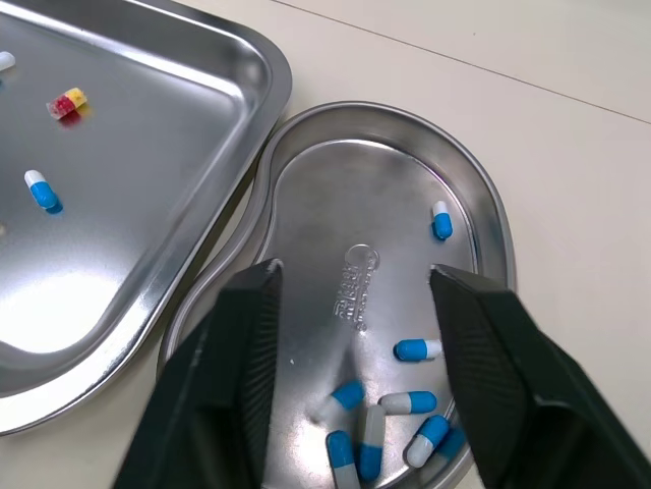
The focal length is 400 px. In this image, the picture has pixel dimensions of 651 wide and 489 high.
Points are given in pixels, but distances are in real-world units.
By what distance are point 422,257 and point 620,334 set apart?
96 millimetres

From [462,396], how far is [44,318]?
0.15 m

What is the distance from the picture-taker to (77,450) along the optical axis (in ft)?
0.44

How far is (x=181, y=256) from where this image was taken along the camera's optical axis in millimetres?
145

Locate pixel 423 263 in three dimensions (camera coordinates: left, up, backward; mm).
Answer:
(-47, -8, -191)

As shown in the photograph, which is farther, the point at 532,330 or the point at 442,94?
the point at 442,94

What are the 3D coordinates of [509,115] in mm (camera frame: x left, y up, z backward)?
(-112, 80, -241)

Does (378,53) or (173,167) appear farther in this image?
(378,53)

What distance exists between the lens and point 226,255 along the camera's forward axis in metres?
0.15

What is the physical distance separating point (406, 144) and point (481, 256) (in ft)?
0.23

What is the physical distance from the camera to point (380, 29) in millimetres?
264

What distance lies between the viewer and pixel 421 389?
160mm

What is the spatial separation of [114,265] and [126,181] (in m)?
0.04

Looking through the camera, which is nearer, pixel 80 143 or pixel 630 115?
pixel 80 143

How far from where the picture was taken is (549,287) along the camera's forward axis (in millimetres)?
192

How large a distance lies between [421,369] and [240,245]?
0.09m

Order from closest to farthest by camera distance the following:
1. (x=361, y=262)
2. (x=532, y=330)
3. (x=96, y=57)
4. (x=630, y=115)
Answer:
(x=532, y=330) < (x=361, y=262) < (x=96, y=57) < (x=630, y=115)

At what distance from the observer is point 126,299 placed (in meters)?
0.16

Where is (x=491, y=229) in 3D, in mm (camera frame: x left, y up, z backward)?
(-75, 8, -178)

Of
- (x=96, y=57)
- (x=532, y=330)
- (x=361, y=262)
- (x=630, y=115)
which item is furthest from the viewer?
(x=630, y=115)

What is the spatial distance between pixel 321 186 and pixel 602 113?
7.63 inches

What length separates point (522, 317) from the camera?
0.07 meters

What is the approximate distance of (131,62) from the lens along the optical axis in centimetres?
22.1
